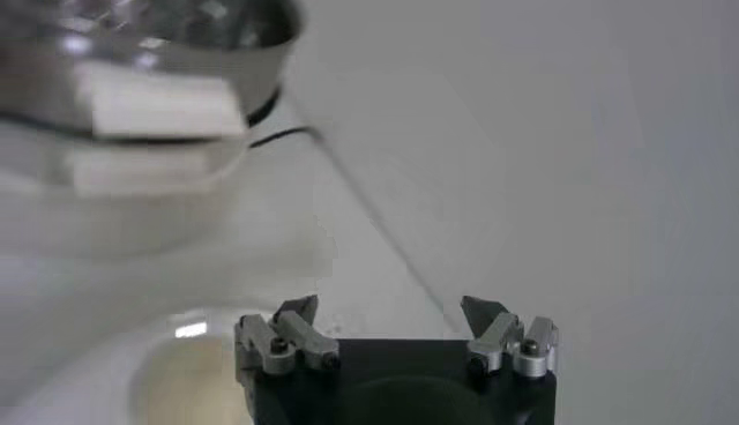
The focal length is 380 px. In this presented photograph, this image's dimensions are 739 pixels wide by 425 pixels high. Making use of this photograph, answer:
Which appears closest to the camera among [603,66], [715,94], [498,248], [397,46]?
[715,94]

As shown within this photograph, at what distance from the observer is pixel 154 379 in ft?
0.898

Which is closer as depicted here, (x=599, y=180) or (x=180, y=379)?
(x=180, y=379)

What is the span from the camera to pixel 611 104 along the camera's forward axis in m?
0.338

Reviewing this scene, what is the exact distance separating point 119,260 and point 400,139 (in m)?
0.376

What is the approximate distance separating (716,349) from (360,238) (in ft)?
1.089

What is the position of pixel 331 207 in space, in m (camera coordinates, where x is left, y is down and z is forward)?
(0.050, -0.008, 0.449)

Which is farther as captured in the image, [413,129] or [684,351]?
[413,129]

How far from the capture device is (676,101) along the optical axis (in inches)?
11.79

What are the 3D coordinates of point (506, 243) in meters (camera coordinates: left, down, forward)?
(-0.156, 0.034, 0.443)

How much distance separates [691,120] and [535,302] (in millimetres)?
222

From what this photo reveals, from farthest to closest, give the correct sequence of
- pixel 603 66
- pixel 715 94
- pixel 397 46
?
pixel 397 46 → pixel 603 66 → pixel 715 94

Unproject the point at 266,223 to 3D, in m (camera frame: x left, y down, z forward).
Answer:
(0.112, 0.010, 0.395)

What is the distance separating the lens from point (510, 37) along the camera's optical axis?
41.3 cm

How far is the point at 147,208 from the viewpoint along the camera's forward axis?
344mm

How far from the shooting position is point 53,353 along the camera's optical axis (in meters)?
0.257

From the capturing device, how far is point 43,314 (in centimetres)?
26.9

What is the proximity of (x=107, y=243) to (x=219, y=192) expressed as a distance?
0.109m

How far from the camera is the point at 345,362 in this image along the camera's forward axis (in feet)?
0.502

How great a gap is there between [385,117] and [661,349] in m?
0.416

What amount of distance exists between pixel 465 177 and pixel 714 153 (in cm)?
24.3

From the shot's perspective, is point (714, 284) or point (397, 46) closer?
point (714, 284)

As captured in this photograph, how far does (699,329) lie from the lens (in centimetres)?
30.3
